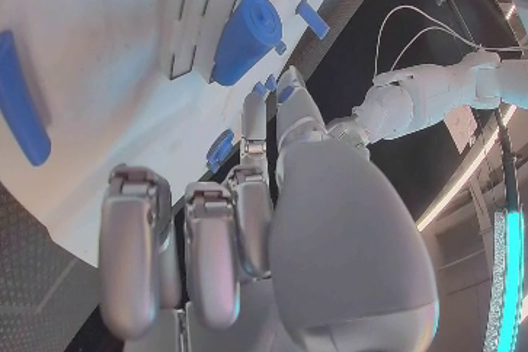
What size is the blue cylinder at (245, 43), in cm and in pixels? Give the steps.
Actual size ≈ 6.0 cm
Edges: (220, 82), (271, 5)
Size in pixels = sqrt((271 - 220)^2 + (82 - 5)^2) = 92 px
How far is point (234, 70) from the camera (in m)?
0.133
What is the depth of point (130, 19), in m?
0.068
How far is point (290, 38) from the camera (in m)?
0.277
